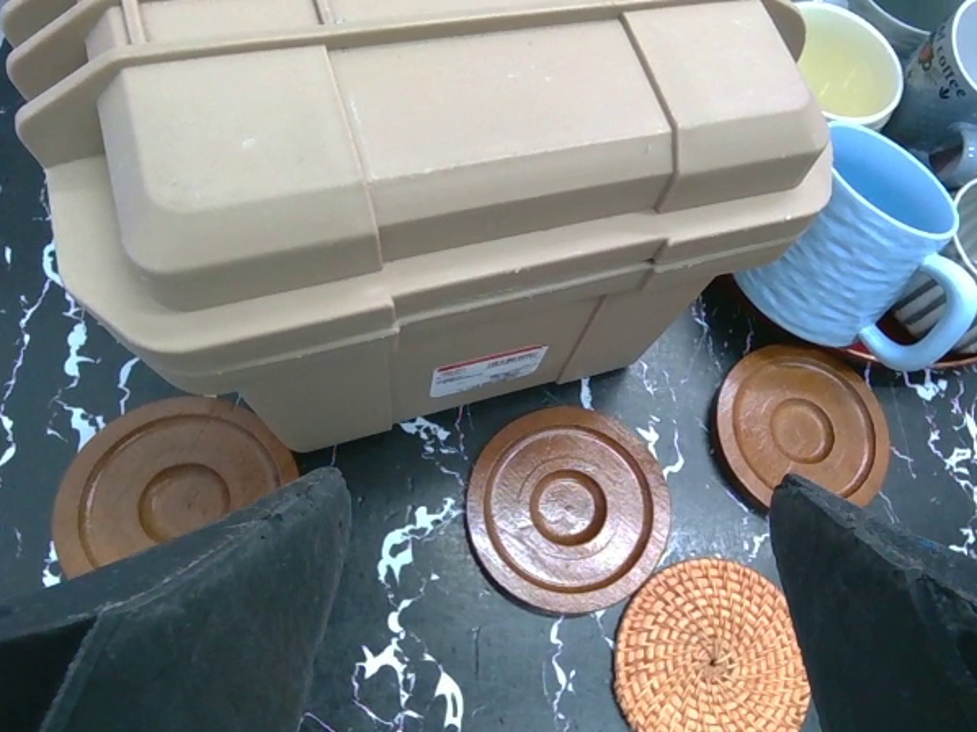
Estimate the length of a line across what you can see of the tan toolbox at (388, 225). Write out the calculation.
True span ≈ 22.8 cm
Edges: (54, 225), (806, 225)
Span in the image = 806 − 54 = 752 px
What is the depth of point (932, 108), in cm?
40.2
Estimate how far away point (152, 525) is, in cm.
33.5
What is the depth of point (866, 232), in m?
0.348
